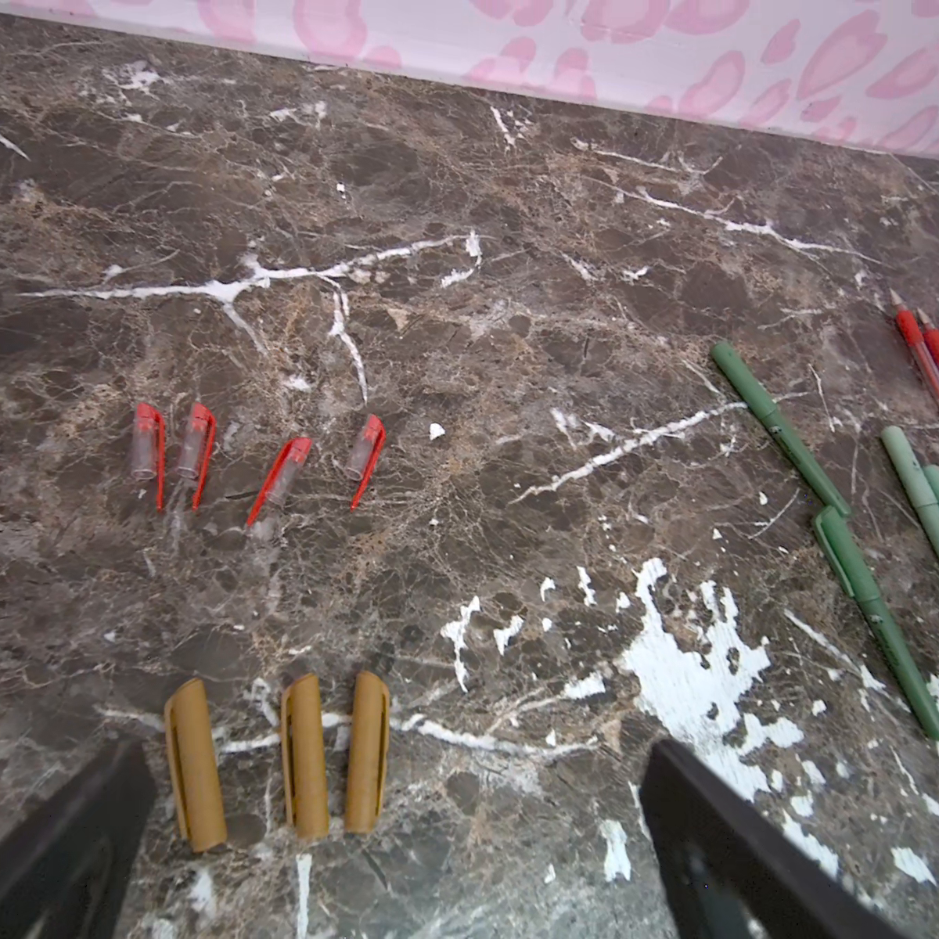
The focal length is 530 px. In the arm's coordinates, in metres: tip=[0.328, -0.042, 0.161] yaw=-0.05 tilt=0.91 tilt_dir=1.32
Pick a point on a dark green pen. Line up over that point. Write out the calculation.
Dark green pen: pixel (757, 399)
Going straight down, the gripper lands at: (299, 743)
Error right in the image: about 0.307 m
Error up in the image: about 0.200 m
Image right, in the arm's axes = (cos(yaw), sin(yaw)) = (cos(-0.05), sin(-0.05)) = (0.999, -0.050)
Image up, in the arm's axes = (-sin(yaw), cos(yaw)) = (0.050, 0.999)
Move = error right * image right + error up * image up = 0.307 * (0.999, -0.050) + 0.200 * (0.050, 0.999) = (0.317, 0.184) m
Target = tip + move = (0.328, -0.042) + (0.317, 0.184) = (0.645, 0.142) m
Distance to move = sqrt(0.317^2 + 0.184^2) = 0.367 m
Lined up to begin with (within 0.02 m)? 0.367 >= 0.02, so no
